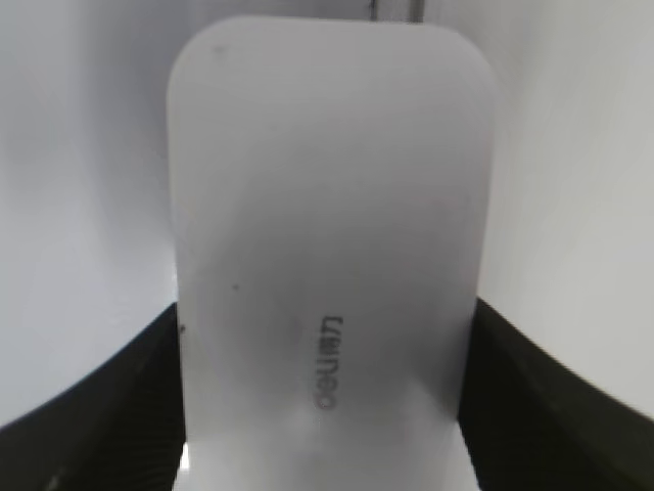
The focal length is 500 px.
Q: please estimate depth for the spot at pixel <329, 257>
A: 9.9 cm.
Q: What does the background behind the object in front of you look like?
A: It is a plain, blurry, pale grey-white surface.
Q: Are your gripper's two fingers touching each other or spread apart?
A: Spread apart
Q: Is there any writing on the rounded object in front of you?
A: Yes, it has the brand name "deli" printed on it.
